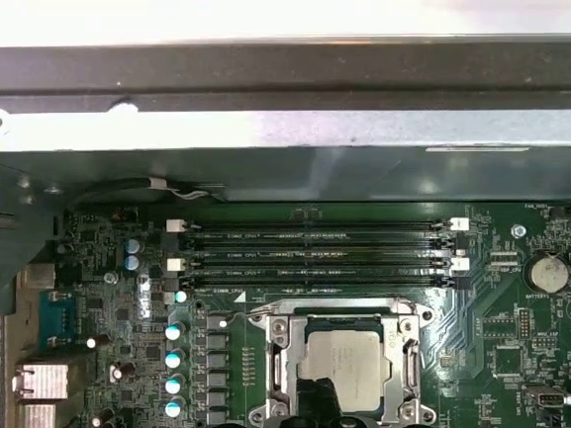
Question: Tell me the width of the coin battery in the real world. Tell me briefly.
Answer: The width of the coin battery is 0.024 metres.

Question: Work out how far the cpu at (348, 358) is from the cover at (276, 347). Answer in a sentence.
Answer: The distance separating the cpu and the cover is roughly 0.039 metres.

